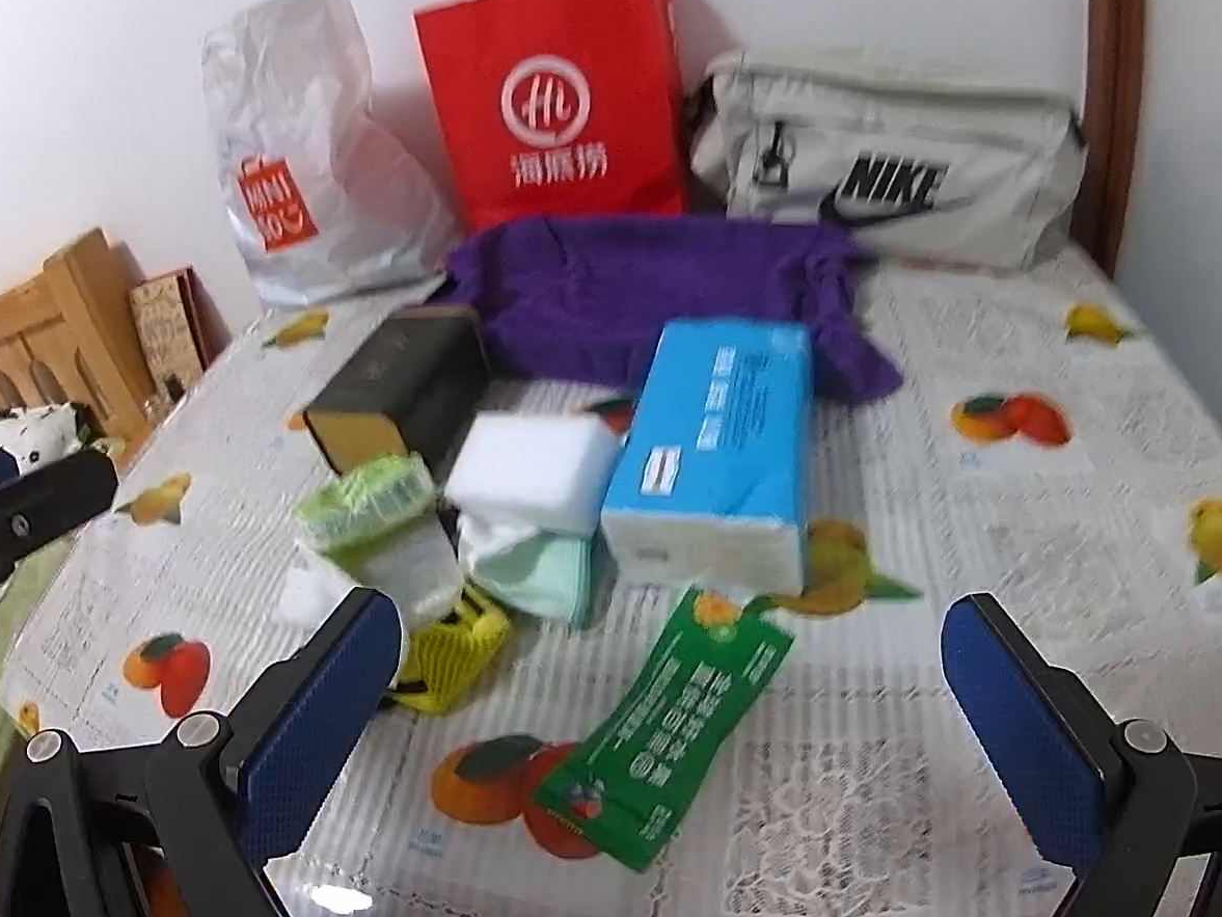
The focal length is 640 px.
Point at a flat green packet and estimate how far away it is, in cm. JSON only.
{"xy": [675, 729], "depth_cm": 24.5}
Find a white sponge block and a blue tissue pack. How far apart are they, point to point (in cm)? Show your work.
White sponge block: at (535, 469), depth ≈ 29.3 cm
Blue tissue pack: at (716, 454), depth ≈ 29.3 cm
Gap in the image plane ≈ 8.5 cm
Depth gap = 29.3 − 29.3 = 0.0 cm
Distance = √(gap in the image plane² + depth gap²) = √(8.5² + 0.0²) = 8.5 cm
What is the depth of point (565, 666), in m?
0.28
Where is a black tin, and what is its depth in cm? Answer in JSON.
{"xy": [405, 386], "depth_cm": 36.2}
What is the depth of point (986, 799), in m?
0.20
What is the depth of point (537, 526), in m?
0.30
